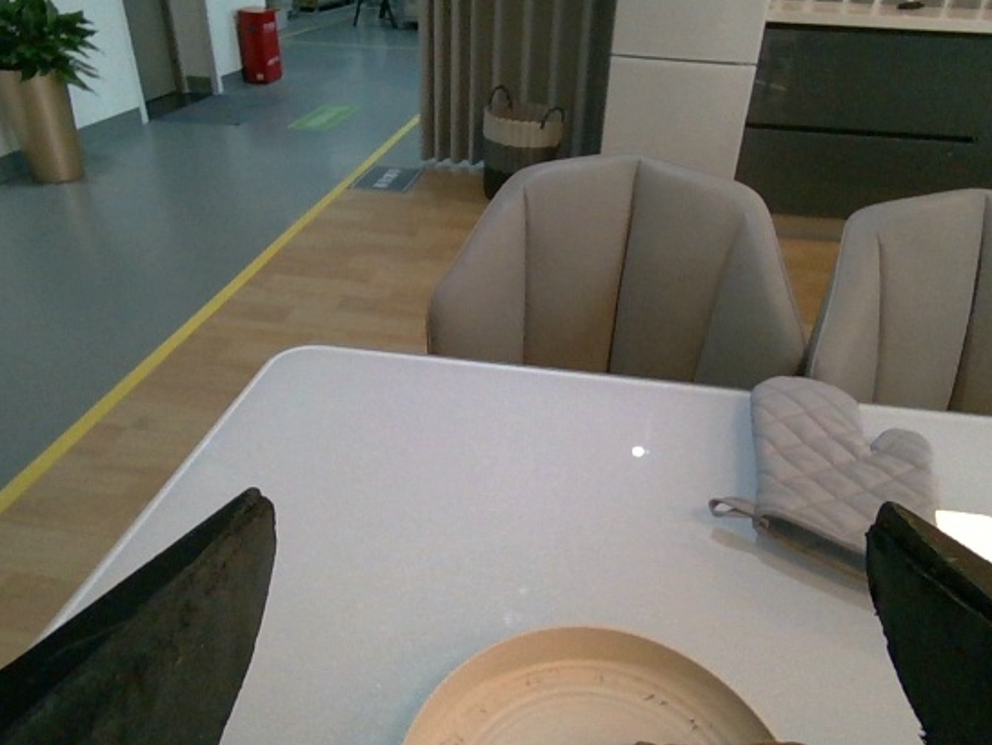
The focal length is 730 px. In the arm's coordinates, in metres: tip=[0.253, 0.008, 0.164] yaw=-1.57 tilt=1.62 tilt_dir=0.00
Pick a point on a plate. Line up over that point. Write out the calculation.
Plate: at (556, 713)
Spot straight below the gripper: below the picture
Offset right in the picture ≈ 0.037 m
Offset up in the picture ≈ 0.213 m
Picture right, in the arm's axes = (cos(yaw), sin(yaw)) = (cos(-1.57), sin(-1.57)) = (0.001, -1.000)
Picture up, in the arm's axes = (-sin(yaw), cos(yaw)) = (1.000, 0.001)
Move = offset right × picture right + offset up × picture up = 0.037 × (0.001, -1.000) + 0.213 × (1.000, 0.001) = (0.213, -0.037) m
New position = tip + move = (0.253, 0.008) + (0.213, -0.037) = (0.466, -0.029) m
Length of the move = √(0.213² + (-0.037)²) = 0.216 m
Lined up before the move (within 0.02 m)? 0.216 ≥ 0.02, so no
